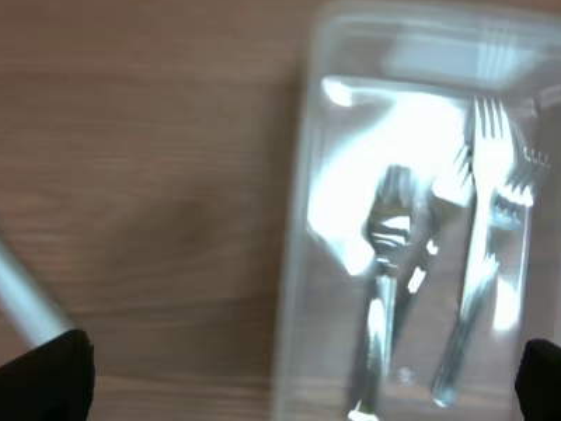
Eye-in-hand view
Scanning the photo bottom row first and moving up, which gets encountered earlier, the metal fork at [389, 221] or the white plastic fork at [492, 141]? the metal fork
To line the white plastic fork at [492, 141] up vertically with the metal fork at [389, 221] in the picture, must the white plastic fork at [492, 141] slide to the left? yes
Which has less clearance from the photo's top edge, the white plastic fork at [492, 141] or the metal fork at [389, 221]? the white plastic fork
